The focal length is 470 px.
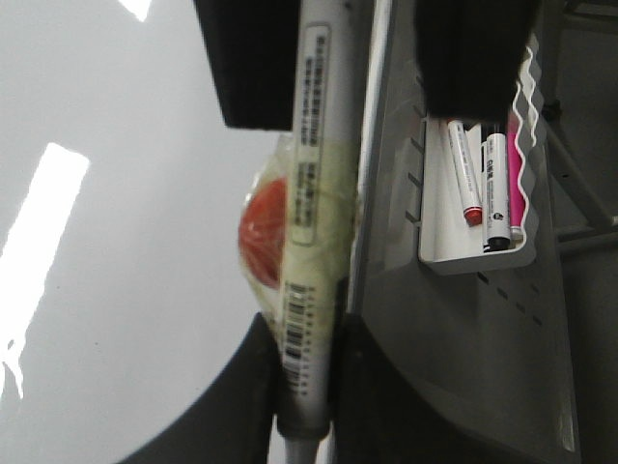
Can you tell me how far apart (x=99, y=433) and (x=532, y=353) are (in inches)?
17.84

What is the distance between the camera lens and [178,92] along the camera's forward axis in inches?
11.83

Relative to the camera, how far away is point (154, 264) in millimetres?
246

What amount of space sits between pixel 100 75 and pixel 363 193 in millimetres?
180

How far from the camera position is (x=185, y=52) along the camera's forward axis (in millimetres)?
317

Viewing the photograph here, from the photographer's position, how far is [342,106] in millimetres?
95

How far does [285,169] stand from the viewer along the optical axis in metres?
0.12

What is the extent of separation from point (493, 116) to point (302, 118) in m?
0.04

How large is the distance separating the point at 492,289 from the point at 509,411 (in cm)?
11.3

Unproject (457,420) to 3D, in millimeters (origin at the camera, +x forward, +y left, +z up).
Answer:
(357, -110, -154)

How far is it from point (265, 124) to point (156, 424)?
0.16 m

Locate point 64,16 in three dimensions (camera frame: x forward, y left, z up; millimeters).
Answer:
(322, 164, 131)

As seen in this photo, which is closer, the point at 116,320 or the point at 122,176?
the point at 116,320

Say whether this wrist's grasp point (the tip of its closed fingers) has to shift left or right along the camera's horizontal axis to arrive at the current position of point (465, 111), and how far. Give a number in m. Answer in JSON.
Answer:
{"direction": "right", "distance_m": 0.029}

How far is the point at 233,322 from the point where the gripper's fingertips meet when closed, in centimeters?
12.7

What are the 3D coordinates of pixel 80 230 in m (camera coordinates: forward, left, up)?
(0.250, 0.119, -0.009)

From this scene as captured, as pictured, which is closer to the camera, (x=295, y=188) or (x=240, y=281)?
(x=295, y=188)

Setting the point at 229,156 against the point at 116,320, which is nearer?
the point at 116,320

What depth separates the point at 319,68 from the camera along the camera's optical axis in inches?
3.73

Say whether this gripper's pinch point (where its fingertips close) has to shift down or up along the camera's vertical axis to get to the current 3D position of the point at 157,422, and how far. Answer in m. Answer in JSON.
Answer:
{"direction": "down", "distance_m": 0.060}

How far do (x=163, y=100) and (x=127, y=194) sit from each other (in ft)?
0.23

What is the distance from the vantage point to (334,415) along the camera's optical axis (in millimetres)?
102

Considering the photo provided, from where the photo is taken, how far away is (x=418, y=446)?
65 mm

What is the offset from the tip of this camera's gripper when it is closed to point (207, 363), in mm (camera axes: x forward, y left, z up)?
(109, 48, -38)

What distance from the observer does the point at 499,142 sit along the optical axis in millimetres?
397

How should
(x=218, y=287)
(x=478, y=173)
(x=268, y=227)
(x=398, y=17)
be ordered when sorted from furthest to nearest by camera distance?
1. (x=478, y=173)
2. (x=398, y=17)
3. (x=218, y=287)
4. (x=268, y=227)

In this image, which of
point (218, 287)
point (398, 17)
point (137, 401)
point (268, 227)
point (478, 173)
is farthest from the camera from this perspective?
point (478, 173)
